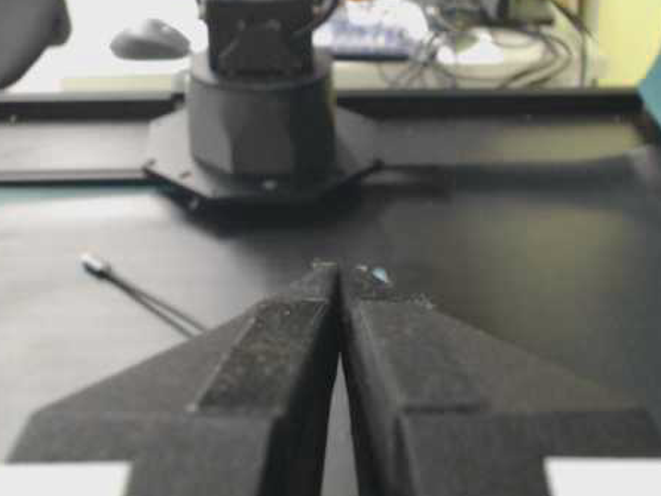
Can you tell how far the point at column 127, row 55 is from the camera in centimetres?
Around 120.9 cm
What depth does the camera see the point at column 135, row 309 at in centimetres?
Around 64.6 cm
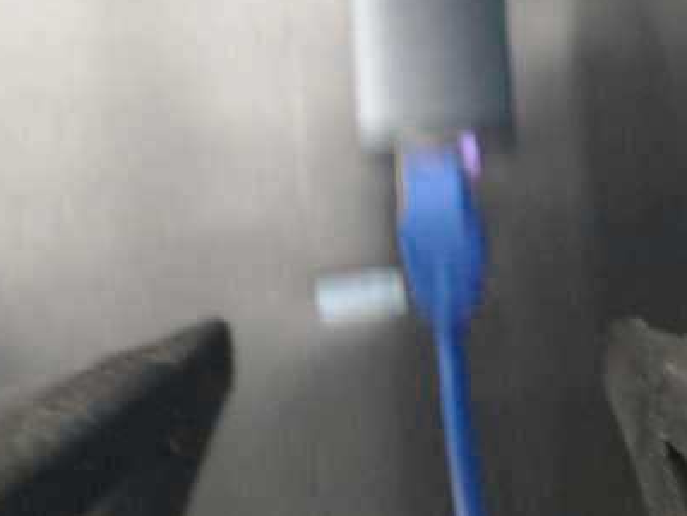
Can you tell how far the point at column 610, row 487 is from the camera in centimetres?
Around 21.4 cm
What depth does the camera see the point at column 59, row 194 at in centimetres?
Around 25.2 cm
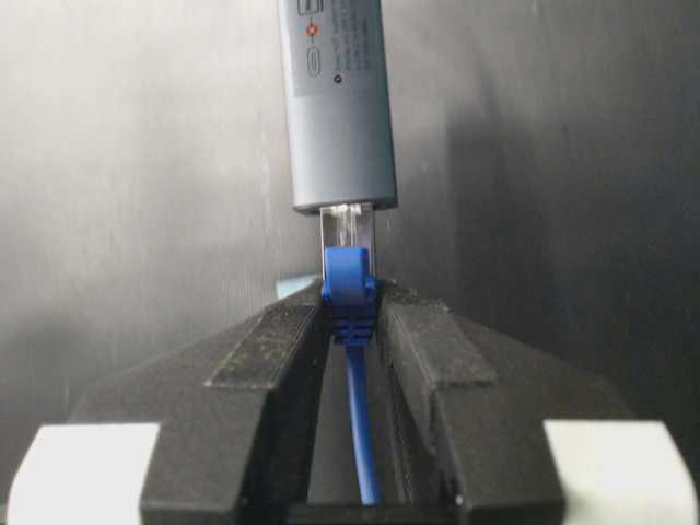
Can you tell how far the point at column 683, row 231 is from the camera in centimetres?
Around 22.3 cm
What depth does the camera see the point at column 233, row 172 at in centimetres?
Around 25.2 cm
